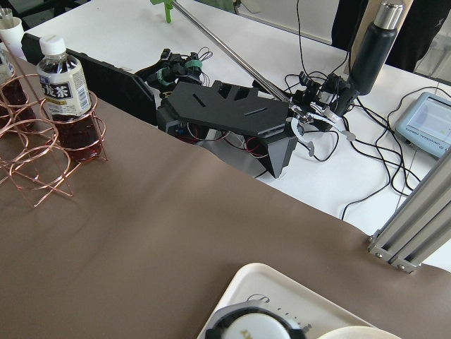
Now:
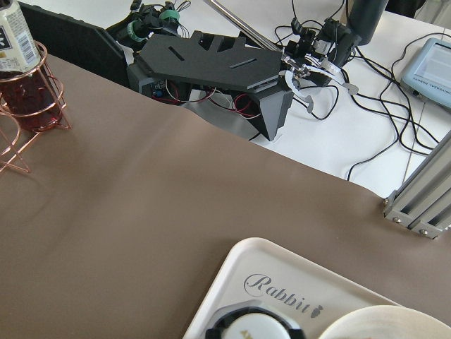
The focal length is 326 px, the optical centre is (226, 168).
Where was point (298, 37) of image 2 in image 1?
[304, 87]
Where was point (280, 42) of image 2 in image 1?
[288, 90]
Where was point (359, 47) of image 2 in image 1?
[359, 97]
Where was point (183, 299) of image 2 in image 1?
[196, 311]
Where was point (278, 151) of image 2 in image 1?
[282, 189]
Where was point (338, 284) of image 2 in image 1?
[325, 307]
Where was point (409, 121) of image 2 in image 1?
[401, 167]
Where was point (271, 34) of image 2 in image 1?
[281, 81]
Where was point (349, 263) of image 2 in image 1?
[336, 289]
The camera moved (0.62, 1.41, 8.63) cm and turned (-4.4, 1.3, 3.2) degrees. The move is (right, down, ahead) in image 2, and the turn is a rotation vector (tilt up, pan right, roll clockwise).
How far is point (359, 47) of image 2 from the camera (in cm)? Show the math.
Match in image 1: (359, 97)
Lens distortion: small
Without the rotation = (359, 97) rotated by (4.4, -1.3, -3.2) degrees = (348, 64)
Shift in y = 64 - 47 = 17 px
Pixels from centre = 64 - 168 = -104 px
Depth = (focal length × move down - pixels from centre × move ahead) / shift = (326 × 1.41 - (-104) × 8.63) / 17 = (459.66 - (-897.52)) / 17 = 1357.18 / 17 = 79.8 cm
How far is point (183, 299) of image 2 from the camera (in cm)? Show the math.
Match in image 1: (196, 311)
Lens distortion: small
Without the rotation = (196, 311) rotated by (4.4, -1.3, -3.2) degrees = (197, 284)
Shift in y = 284 - 299 = -15 px
Pixels from centre = 284 - 168 = 116 px
Depth = (focal length × move down - pixels from centre × move ahead) / shift = (326 × 1.41 - 116 × 8.63) / (-15) = (459.66 - 1001.08) / (-15) = -541.42 / (-15) = 36.1 cm
